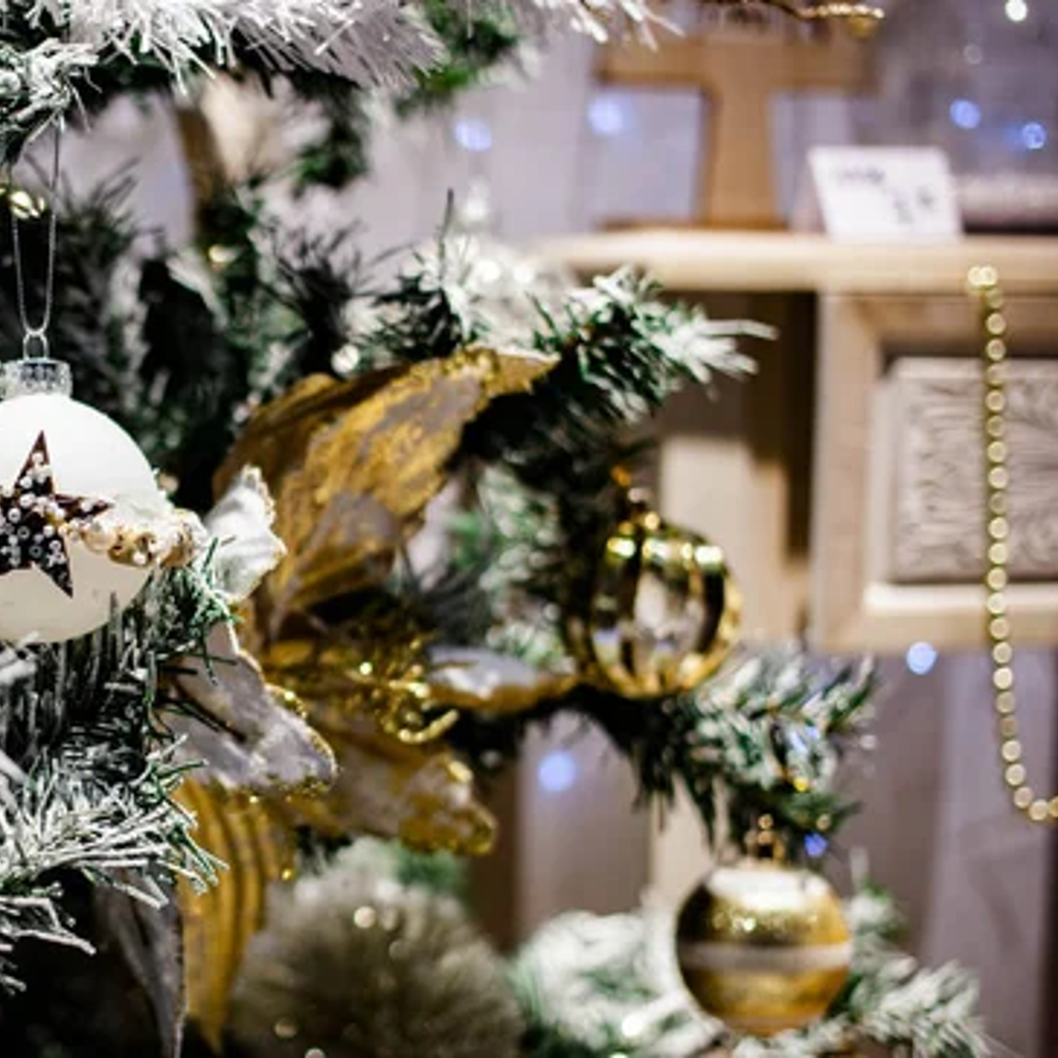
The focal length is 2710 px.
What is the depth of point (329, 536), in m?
1.094
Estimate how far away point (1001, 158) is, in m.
1.466
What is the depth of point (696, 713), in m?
1.235
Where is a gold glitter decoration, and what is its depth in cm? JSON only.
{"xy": [350, 664], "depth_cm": 112.0}
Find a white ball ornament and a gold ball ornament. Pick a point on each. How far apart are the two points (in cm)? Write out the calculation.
White ball ornament: at (36, 513), depth ~ 91.6 cm
Gold ball ornament: at (655, 608), depth ~ 118.5 cm
Difference in the image plane ~ 23.9 cm
Depth difference = 118.5 - 91.6 = 26.9 cm
Distance = sqrt(difference in the image plane**2 + depth difference**2) = sqrt(23.9**2 + 26.9**2) = 36.0 cm
